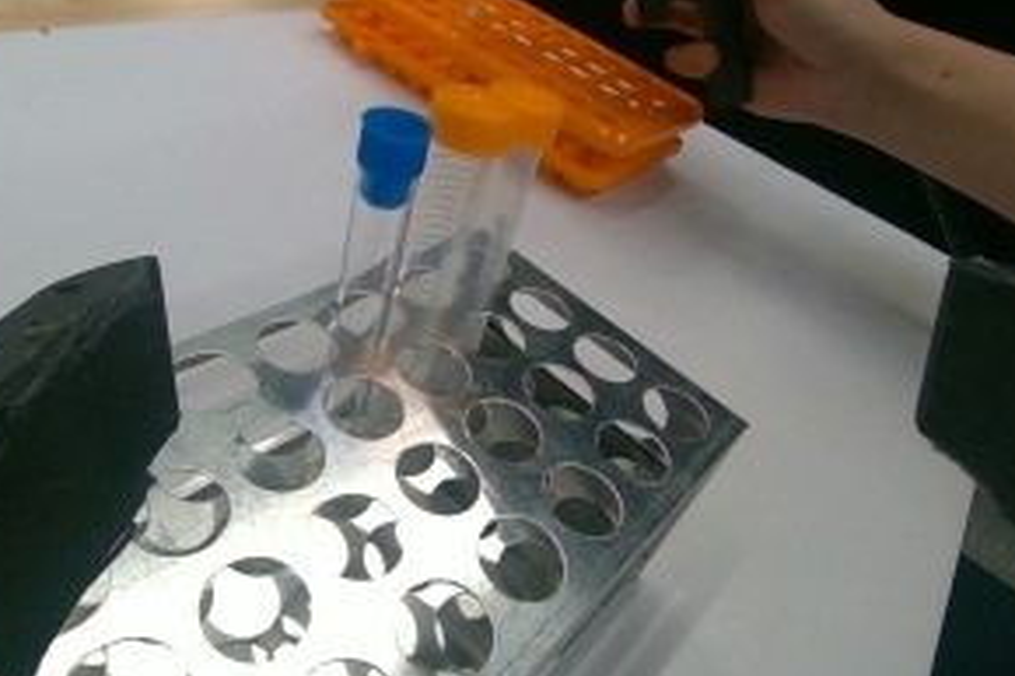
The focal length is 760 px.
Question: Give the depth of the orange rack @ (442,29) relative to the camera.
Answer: About 18.2 in.

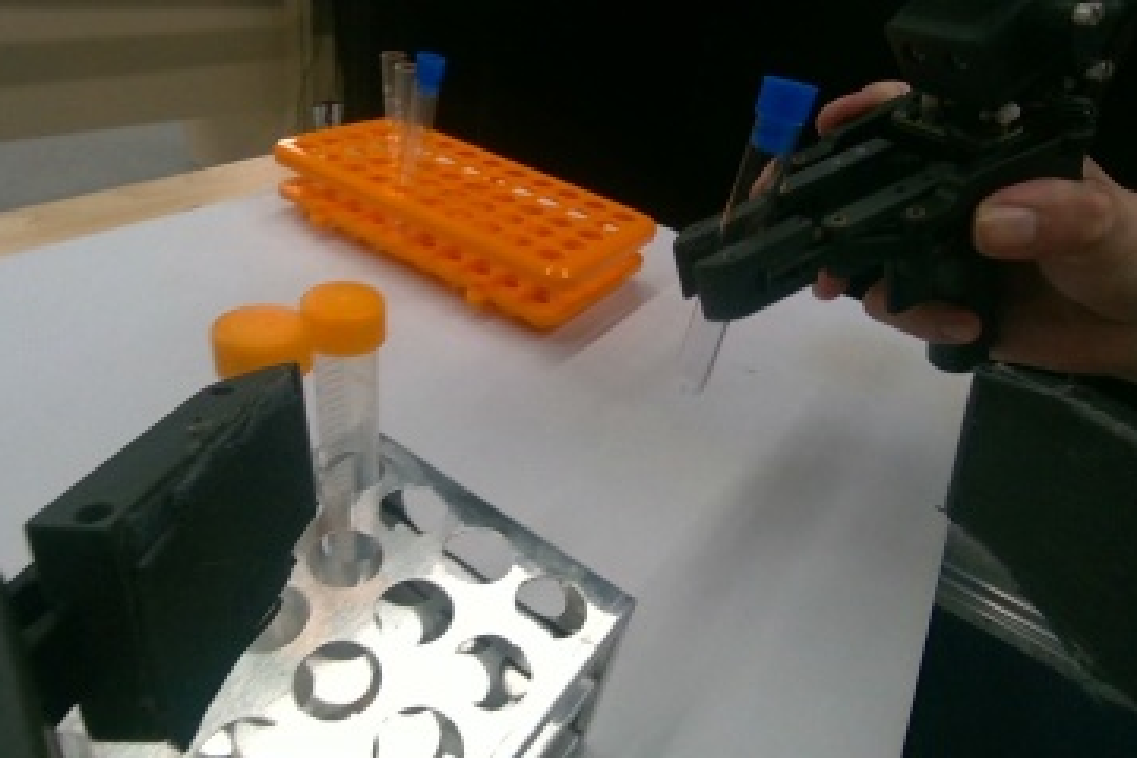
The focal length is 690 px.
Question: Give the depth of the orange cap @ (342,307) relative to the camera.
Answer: About 6.6 in.

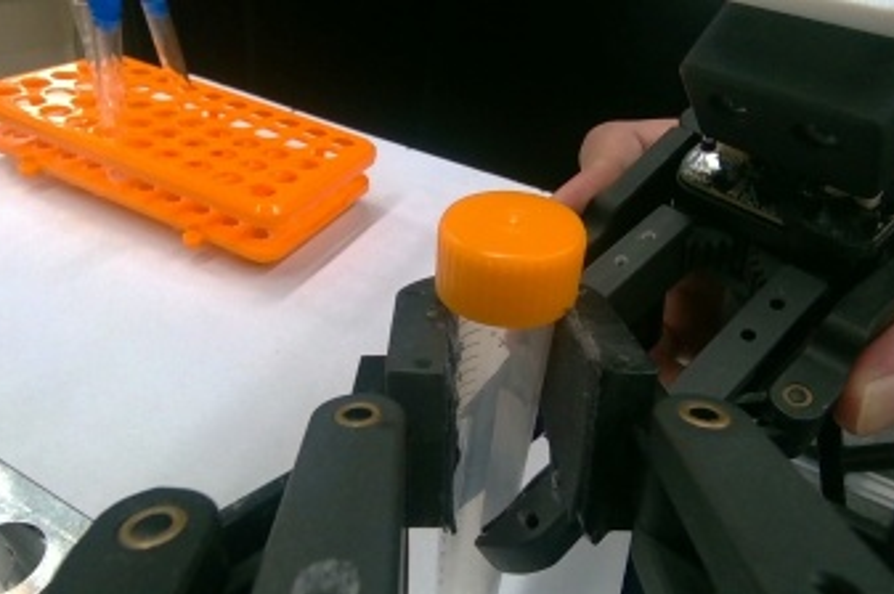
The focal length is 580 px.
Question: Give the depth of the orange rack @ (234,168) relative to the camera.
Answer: About 13.4 in.

